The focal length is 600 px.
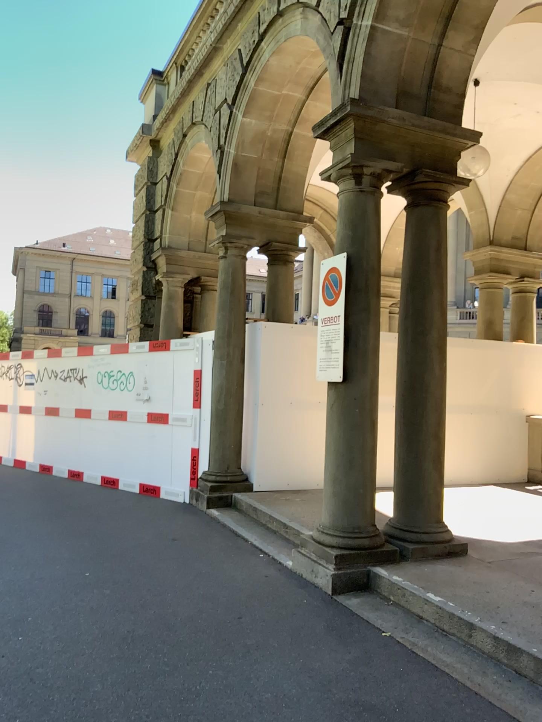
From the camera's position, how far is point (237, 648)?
3477mm

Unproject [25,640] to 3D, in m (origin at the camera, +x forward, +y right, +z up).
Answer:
(3.55, -1.45, -1.65)

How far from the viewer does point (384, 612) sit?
159 inches

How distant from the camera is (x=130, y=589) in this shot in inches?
173

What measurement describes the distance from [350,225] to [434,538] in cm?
263

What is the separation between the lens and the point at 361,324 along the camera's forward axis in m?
4.73

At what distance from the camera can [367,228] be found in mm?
4758

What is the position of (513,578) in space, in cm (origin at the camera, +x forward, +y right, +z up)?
(429, 172, -156)

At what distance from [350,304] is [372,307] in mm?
178

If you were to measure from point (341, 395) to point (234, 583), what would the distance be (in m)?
1.65

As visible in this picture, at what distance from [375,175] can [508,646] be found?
344cm

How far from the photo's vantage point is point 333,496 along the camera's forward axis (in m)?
4.81

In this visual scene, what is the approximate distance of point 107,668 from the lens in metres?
3.22

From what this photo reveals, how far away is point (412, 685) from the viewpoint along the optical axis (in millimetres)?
3096

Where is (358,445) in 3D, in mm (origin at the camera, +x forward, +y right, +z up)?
(4723, 675, -679)

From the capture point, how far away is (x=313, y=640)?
361 cm

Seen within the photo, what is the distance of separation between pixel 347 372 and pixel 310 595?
167 cm
